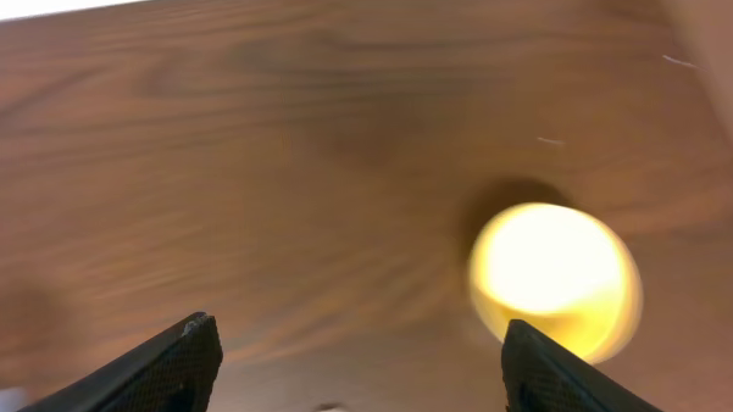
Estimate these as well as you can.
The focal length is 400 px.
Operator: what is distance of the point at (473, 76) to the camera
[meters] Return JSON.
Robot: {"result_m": 0.391}
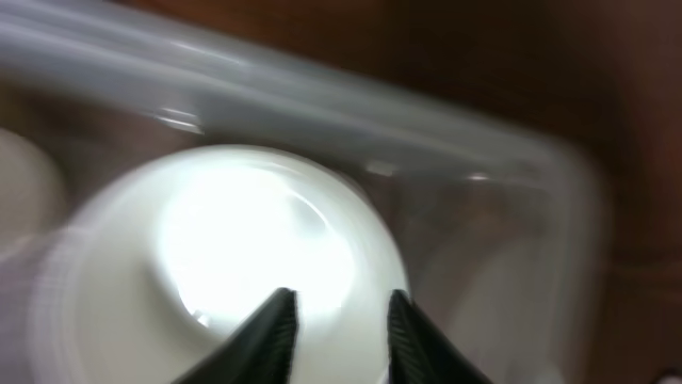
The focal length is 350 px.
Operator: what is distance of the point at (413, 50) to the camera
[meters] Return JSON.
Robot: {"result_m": 0.173}
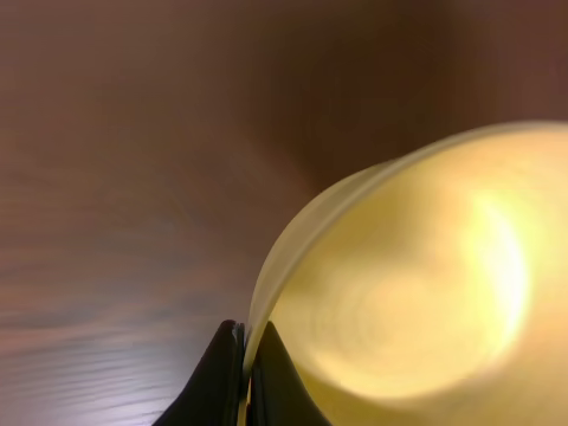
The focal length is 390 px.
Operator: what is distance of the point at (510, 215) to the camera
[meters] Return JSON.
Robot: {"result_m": 0.133}
